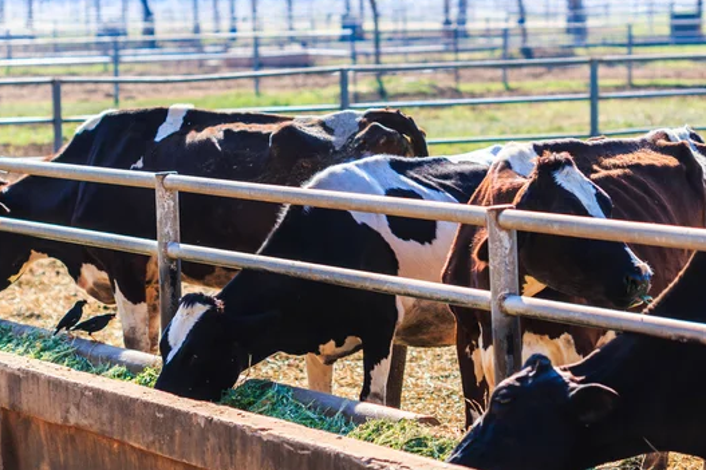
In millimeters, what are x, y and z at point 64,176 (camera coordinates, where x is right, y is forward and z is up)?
(-1383, 6148, 283)

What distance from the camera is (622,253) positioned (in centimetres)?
506

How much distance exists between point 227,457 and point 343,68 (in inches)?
385

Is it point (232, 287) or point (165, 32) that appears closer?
point (232, 287)

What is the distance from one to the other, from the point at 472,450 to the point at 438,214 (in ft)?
2.96

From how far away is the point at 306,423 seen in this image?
16.2ft

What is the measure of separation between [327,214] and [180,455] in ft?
6.09

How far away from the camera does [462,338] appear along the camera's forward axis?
19.7 ft

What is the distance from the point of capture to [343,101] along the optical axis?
14.1m

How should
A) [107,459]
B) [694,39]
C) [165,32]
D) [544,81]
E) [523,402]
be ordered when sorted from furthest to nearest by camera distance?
[165,32], [694,39], [544,81], [107,459], [523,402]

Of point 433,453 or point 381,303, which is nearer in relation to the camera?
point 433,453

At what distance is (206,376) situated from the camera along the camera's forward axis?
5460mm

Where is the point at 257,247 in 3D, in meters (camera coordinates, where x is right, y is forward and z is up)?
(-0.59, 7.94, -0.07)

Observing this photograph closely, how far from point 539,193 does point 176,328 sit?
1.66m

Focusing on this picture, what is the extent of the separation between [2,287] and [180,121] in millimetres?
1637

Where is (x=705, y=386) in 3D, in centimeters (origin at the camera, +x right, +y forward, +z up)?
(113, 407, -48)

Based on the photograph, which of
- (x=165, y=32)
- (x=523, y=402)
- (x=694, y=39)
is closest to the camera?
(x=523, y=402)

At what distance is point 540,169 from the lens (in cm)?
536

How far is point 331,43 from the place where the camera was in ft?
136

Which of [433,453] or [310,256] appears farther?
[310,256]

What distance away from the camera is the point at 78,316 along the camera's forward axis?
20.3ft

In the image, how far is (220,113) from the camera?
8957 millimetres

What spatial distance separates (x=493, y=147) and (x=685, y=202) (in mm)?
1324
